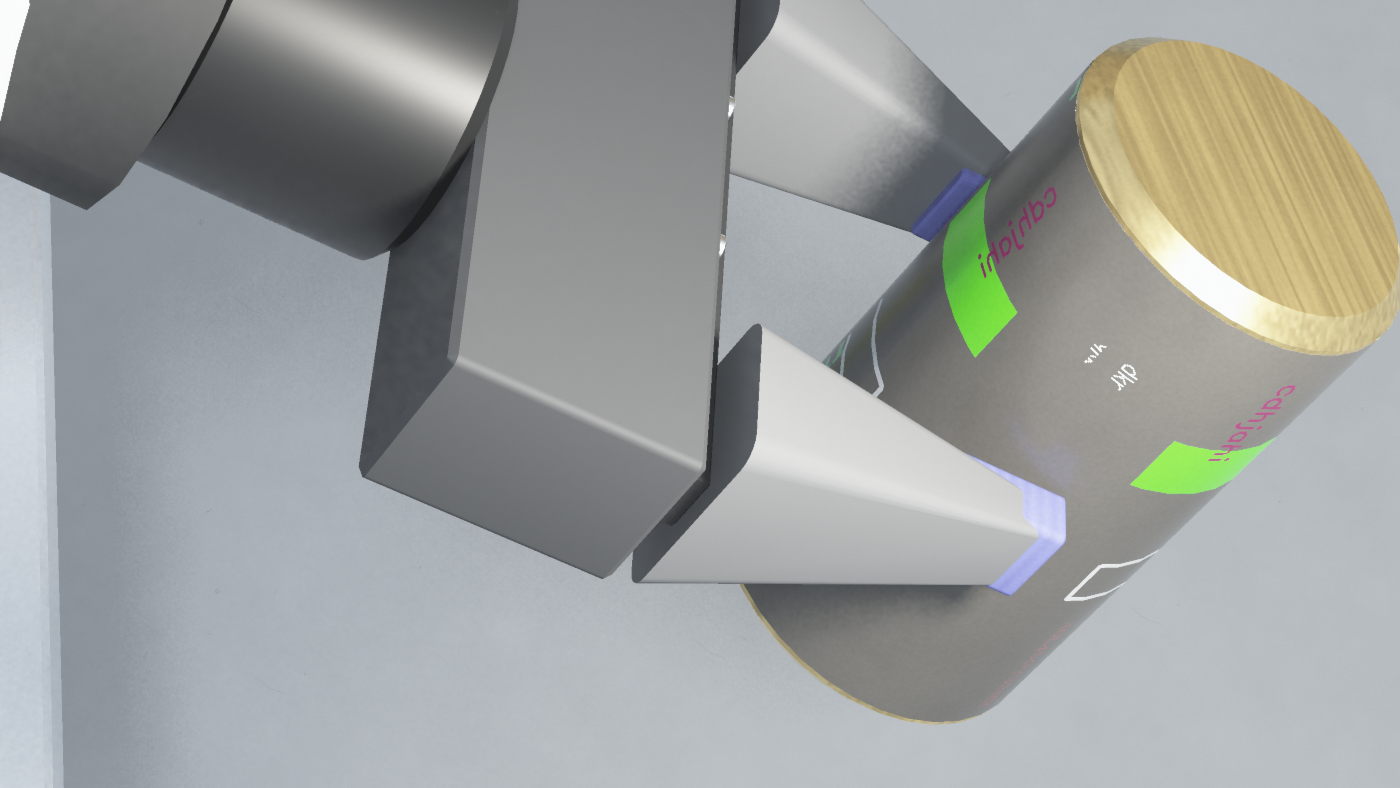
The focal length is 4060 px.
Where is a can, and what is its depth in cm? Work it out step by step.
Location: (1105, 351)
Endpoints: (922, 251), (1190, 519)
Size in pixels = sqrt((1190 - 922)**2 + (519 - 251)**2) = 379 px
Actual size ~ 6.5 cm
Distance from the camera = focal length * actual size / size in pixels = 4060 * 6.5 / 379 = 69.6 cm
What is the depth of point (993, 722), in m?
1.753
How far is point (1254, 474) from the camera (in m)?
1.818
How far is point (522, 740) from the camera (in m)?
1.743
